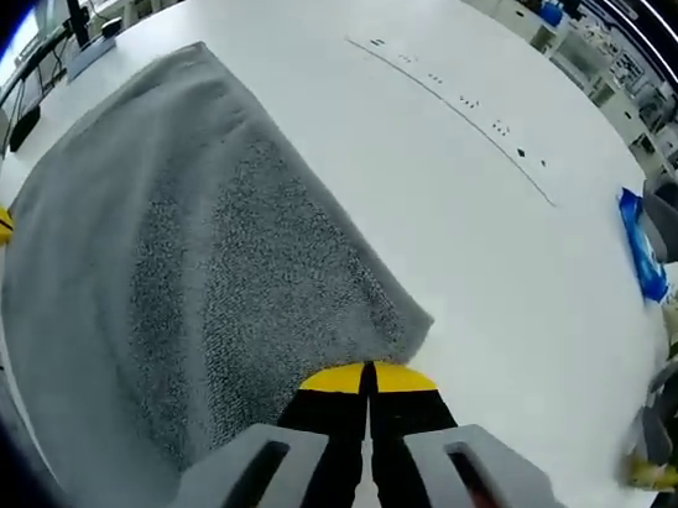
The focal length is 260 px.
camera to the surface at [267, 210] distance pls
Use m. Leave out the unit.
0.130
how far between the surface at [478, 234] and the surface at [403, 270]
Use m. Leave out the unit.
0.061
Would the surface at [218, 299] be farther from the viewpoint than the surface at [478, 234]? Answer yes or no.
no
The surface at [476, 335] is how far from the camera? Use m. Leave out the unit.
0.131
